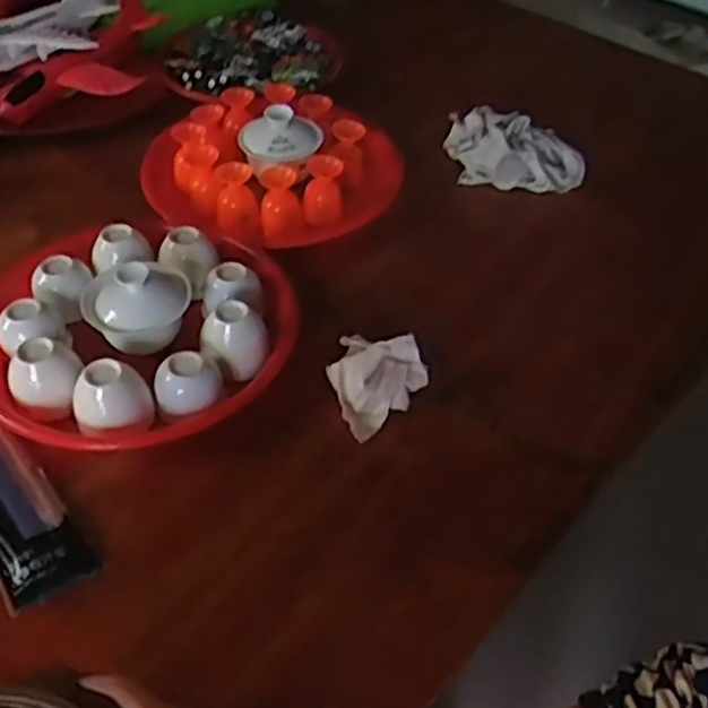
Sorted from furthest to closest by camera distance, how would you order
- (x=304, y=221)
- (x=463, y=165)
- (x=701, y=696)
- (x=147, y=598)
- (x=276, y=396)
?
(x=463, y=165) → (x=304, y=221) → (x=276, y=396) → (x=147, y=598) → (x=701, y=696)

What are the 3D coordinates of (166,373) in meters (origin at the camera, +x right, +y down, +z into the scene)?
(-0.137, 0.015, 0.557)

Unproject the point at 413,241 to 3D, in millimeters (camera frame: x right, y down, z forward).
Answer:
(58, -110, 738)

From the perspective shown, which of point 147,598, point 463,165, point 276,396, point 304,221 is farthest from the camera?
point 463,165

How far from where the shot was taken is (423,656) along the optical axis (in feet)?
1.574

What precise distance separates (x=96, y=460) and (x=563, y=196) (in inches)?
21.49

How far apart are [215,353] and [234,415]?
5.7 cm

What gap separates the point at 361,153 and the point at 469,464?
36.2 centimetres

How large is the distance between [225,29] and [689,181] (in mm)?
608

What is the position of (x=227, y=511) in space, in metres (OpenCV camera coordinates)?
(-0.087, 0.109, 0.526)

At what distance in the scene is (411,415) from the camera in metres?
0.580

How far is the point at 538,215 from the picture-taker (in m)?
0.825

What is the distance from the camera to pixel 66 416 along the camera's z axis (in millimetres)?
559

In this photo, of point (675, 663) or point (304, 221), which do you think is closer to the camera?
point (675, 663)

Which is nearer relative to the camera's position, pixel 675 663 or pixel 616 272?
pixel 675 663

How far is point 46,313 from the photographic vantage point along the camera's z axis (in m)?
0.608

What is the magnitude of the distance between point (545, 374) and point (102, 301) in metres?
0.365

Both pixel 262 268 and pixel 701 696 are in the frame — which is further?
pixel 262 268

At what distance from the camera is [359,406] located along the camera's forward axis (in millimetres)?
576

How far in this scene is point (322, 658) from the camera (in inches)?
18.98

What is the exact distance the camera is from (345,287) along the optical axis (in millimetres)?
687

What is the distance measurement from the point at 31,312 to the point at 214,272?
146 millimetres

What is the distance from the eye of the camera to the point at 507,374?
2.039 ft
